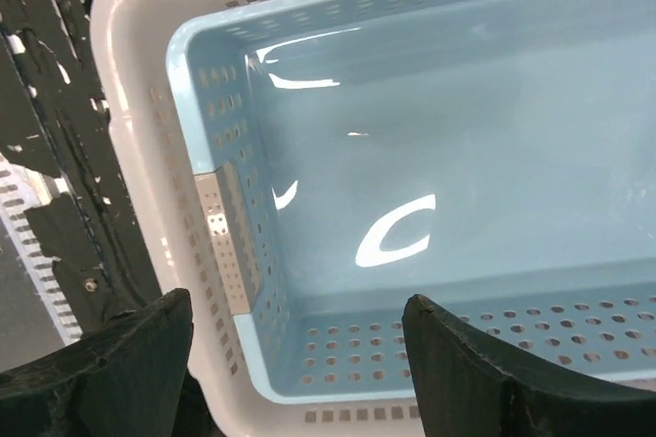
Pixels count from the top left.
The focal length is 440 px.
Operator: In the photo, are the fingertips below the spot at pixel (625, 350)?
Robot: no
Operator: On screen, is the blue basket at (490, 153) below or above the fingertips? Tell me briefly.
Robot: In the image, the blue basket at (490, 153) is above the fingertips.
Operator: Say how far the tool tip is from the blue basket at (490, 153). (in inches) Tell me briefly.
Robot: roughly 7.8 in
